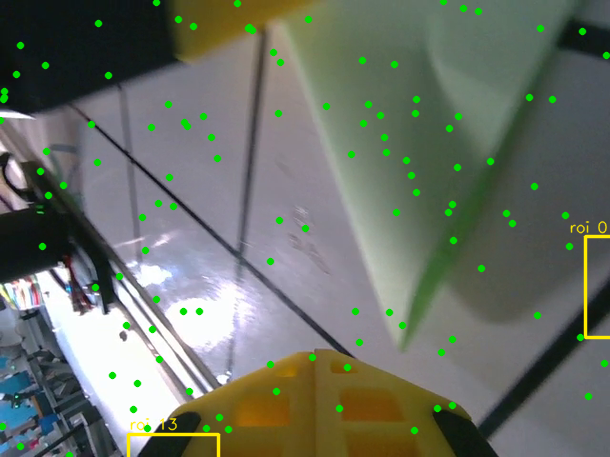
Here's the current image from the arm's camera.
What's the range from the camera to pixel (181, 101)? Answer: 5.8 in.
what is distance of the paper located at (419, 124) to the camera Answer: 3.2 in.
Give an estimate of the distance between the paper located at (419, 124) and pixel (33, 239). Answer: 14.5 in.
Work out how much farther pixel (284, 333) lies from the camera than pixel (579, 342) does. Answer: 3.0 in.
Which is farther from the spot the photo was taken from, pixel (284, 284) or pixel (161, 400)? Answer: Pixel (161, 400).
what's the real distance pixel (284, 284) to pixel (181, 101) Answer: 3.3 in.
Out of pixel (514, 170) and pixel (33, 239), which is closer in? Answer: Pixel (514, 170).
